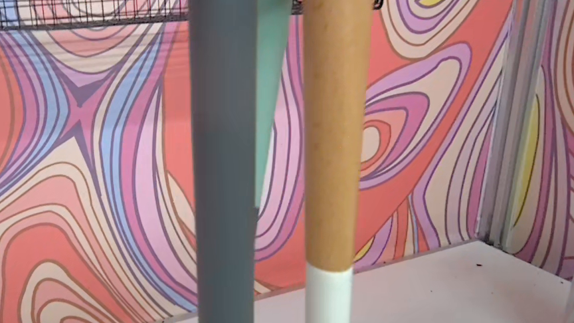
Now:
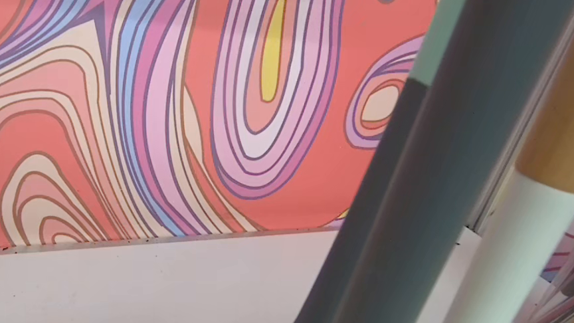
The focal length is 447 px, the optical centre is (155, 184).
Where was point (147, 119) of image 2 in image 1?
[140, 210]
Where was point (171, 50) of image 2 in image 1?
[149, 145]
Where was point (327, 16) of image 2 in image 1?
[287, 82]
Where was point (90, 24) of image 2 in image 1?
[72, 140]
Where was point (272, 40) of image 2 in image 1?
hidden
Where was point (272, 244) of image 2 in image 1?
[285, 303]
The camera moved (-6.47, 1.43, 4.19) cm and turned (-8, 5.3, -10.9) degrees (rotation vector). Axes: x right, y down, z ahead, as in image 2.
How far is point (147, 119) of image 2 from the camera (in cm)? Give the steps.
Match in image 1: (140, 210)
Lens distortion: small
Without the rotation = (140, 210) rotated by (8, -5.3, 10.9) degrees = (100, 140)
Disparity in x = 100 - 147 = -47 px
Pixels from centre = 100 - 155 = -55 px
Depth = (focal length * move right - pixels from centre * move ahead) / disparity = (447 * (-6.47) - (-55) * 4.19) / (-47) = (-2892.09 - (-230.45)) / (-47) = -2661.64 / (-47) = 56.6 cm
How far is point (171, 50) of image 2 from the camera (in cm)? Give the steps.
Match in image 1: (149, 145)
Lens distortion: small, but non-square pixels can throw off triangulation
Depth by eye ~ 54.1 cm
